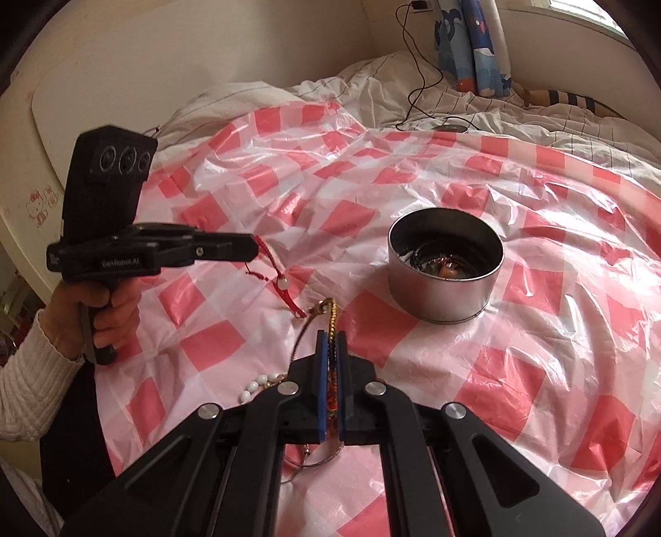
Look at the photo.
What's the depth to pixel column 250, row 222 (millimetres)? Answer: ~369 mm.
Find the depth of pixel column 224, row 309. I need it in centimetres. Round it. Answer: ~27 cm.
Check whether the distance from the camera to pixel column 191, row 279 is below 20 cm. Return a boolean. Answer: False
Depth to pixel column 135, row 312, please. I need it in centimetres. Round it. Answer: ~18 cm.
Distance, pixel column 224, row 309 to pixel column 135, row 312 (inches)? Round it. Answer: ~4 in.
